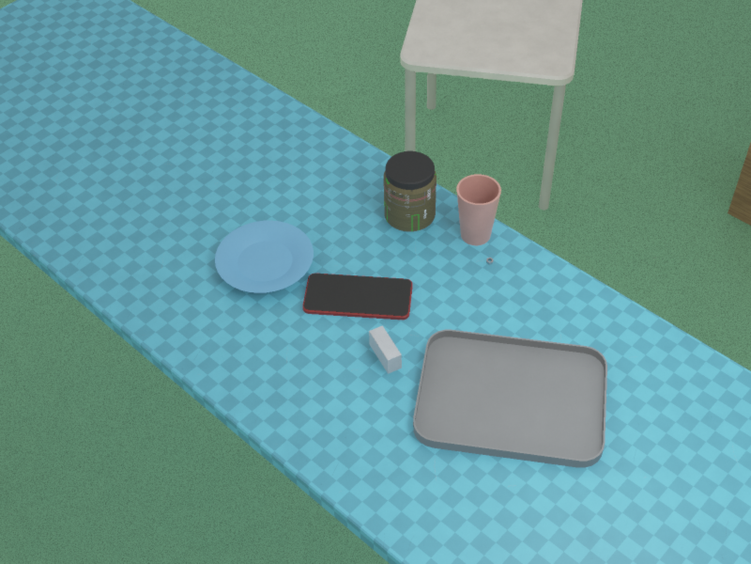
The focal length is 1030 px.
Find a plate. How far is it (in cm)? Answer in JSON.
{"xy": [264, 257], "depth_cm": 157.1}
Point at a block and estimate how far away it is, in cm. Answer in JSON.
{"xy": [385, 350], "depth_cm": 141.3}
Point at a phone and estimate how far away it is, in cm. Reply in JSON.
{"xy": [358, 296], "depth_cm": 150.9}
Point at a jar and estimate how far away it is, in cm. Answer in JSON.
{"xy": [409, 191], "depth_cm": 153.7}
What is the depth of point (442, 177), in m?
2.995
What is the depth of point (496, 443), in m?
1.345
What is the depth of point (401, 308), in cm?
149.2
